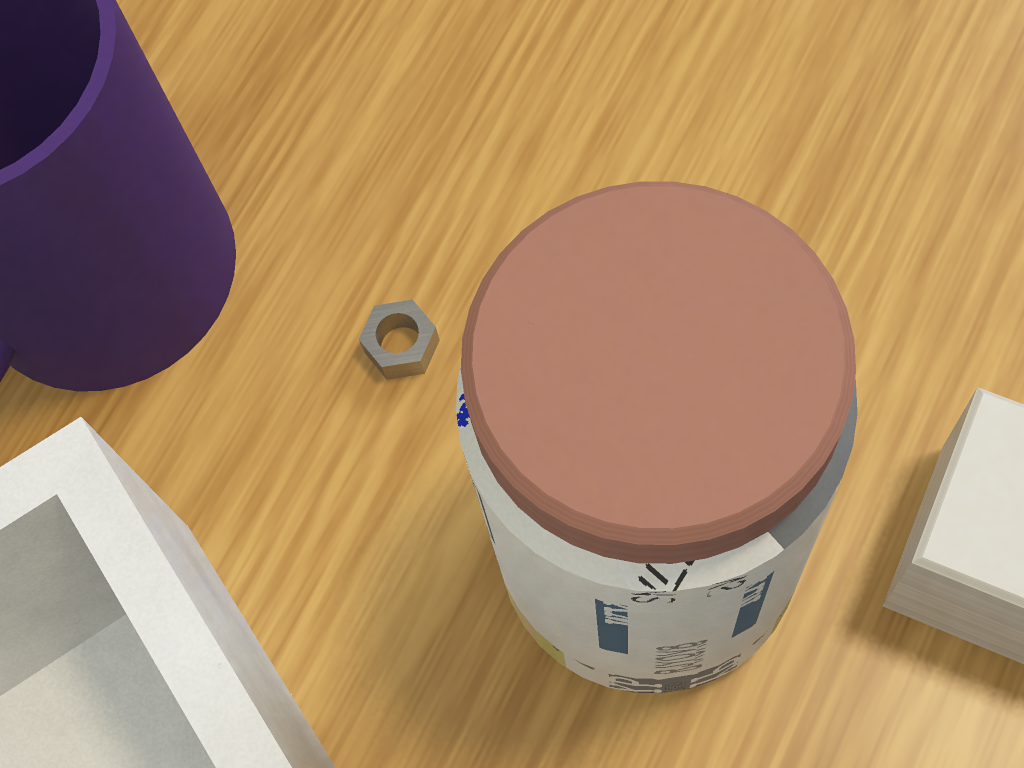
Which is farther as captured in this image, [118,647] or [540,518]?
[118,647]

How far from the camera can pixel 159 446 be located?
0.36 metres

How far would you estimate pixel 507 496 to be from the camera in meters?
0.25

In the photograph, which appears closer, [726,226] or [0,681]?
[726,226]

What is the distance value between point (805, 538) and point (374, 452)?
0.13 metres

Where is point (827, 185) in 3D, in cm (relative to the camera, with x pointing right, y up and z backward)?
(7.8, 4.9, -37.6)

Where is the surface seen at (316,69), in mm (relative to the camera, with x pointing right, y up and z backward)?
(-51, 82, -399)

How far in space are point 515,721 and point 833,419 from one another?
0.438ft

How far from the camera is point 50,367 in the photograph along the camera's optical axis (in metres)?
0.36

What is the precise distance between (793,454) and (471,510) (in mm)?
136

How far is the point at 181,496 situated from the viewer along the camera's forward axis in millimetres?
359

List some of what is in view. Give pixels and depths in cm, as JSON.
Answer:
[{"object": "jar", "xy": [655, 427], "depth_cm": 23.2}]

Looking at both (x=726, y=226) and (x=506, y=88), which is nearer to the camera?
(x=726, y=226)

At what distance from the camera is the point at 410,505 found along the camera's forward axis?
0.35 m

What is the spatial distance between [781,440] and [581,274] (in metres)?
0.04

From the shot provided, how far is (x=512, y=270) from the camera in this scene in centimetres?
24.3

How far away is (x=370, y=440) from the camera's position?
1.183ft

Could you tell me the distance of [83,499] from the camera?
0.28 m
